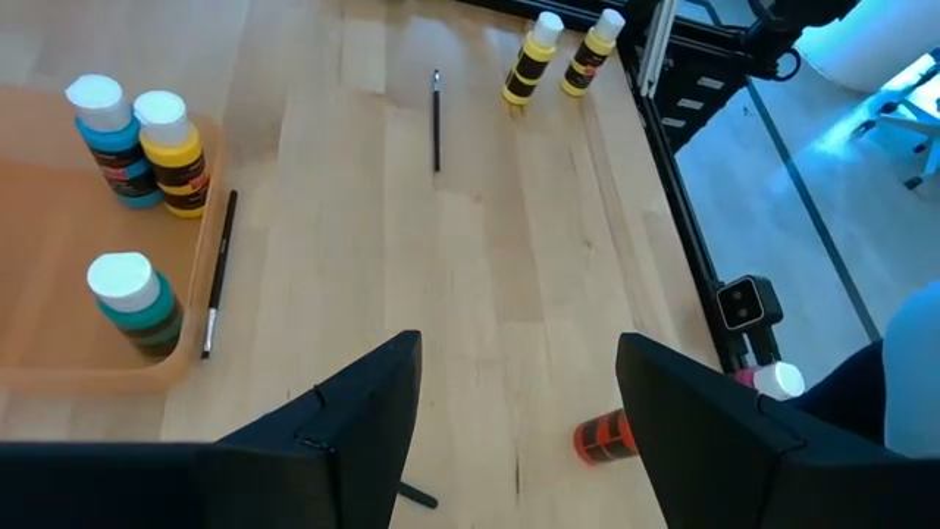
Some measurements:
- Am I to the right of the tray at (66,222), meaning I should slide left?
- yep
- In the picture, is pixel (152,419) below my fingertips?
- yep
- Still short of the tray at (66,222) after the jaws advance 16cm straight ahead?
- yep
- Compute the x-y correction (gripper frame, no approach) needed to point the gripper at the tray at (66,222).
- left: 30.1cm / down: 2.8cm
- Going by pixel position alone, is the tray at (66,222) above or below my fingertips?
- above
